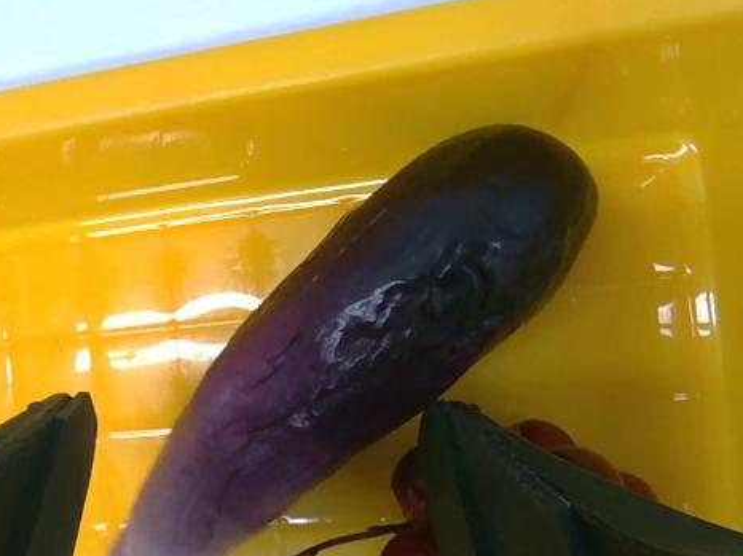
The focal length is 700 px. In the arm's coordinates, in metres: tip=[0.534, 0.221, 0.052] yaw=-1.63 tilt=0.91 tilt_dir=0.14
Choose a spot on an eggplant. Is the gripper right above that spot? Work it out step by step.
Eggplant: at (440, 262)
Going straight down, the gripper lands at: (255, 410)
Error right in the image ≈ 0.039 m
Error up in the image ≈ 0.029 m
Image right, in the arm's axes = (cos(yaw), sin(yaw)) = (cos(-1.63), sin(-1.63)) = (-0.059, -0.998)
Image up, in the arm's axes = (-sin(yaw), cos(yaw)) = (0.998, -0.059)
Move = error right · image right + error up · image up = 0.039 · (-0.059, -0.998) + 0.029 · (0.998, -0.059) = (0.027, -0.041) m
Goal = tip + move = (0.534, 0.221) + (0.027, -0.041) = (0.561, 0.180) m
Length of the move = √(0.027² + (-0.041)²) = 0.049 m
Lined up (within 0.02 m)? 0.049 ≥ 0.02, so no
